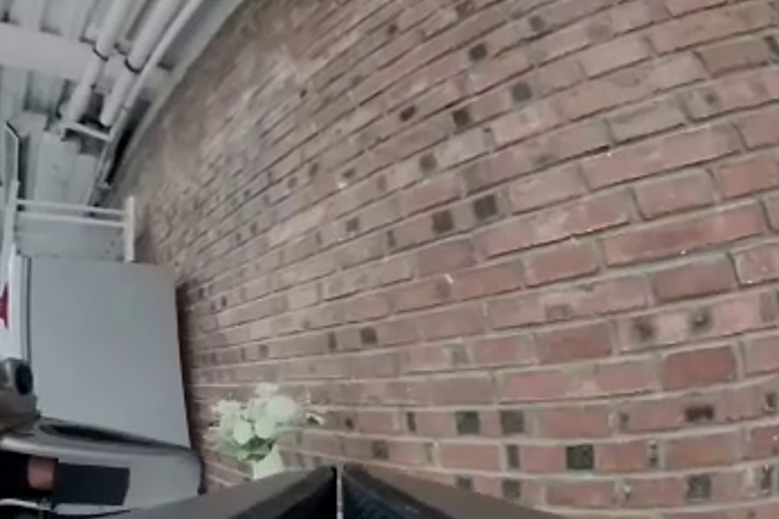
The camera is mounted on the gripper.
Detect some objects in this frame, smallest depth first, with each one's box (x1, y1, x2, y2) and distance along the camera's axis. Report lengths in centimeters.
1. white flower bouquet: [209, 384, 321, 463], 56.3 cm
2. gray partition panel: [25, 258, 189, 447], 89.0 cm

